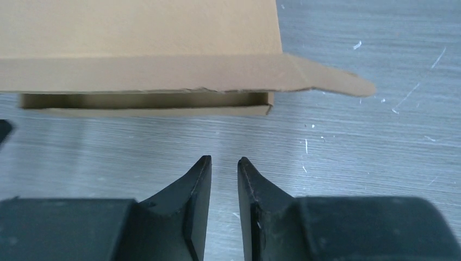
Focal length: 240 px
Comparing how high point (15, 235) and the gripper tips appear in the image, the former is lower.
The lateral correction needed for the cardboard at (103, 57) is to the left.
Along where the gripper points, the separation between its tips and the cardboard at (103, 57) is 5.9 cm.
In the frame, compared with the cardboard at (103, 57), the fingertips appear lower.
